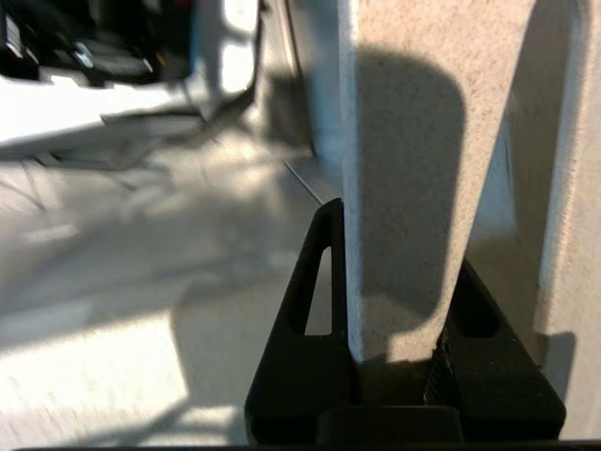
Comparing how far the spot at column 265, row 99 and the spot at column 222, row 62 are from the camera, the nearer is the spot at column 222, row 62.
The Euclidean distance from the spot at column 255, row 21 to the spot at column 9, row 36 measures 43 centimetres.
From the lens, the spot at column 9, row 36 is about 75 centimetres away.
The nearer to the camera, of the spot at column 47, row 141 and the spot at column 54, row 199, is the spot at column 47, row 141.
